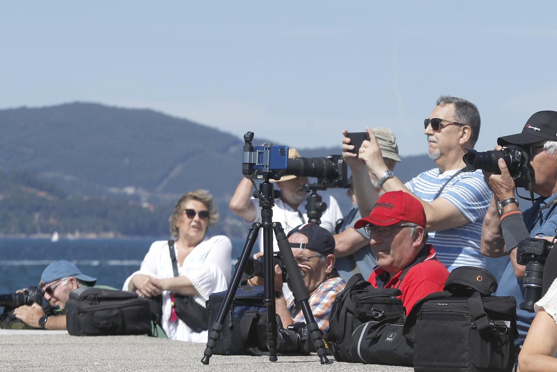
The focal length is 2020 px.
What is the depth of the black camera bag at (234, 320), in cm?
1018.0
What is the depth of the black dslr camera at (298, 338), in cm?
1015.6
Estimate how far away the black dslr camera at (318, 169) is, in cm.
1143.0
